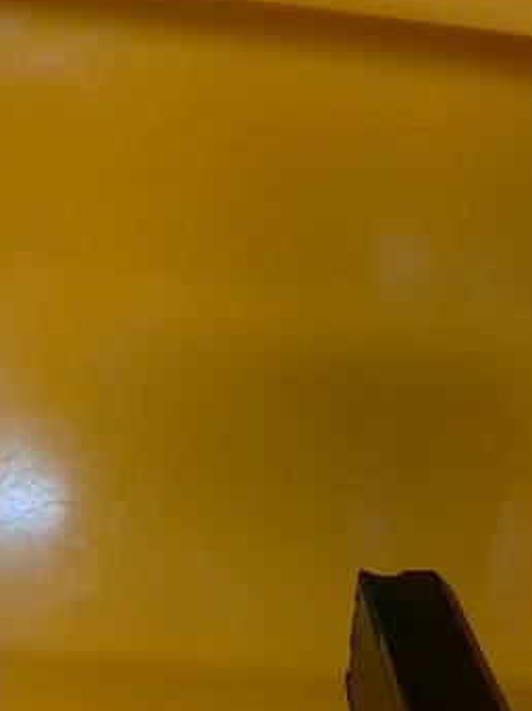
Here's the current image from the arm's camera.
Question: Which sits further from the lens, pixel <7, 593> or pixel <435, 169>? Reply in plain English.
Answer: Pixel <7, 593> sits farther back.

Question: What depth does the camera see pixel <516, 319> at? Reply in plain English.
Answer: The depth is 0.257 m.

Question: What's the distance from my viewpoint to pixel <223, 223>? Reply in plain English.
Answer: That's 0.231 m.

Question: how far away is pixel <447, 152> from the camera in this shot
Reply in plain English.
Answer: That's 0.229 m.

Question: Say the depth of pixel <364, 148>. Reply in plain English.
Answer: 0.226 m, roughly.

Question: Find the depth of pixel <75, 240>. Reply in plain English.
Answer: That's 0.228 m.

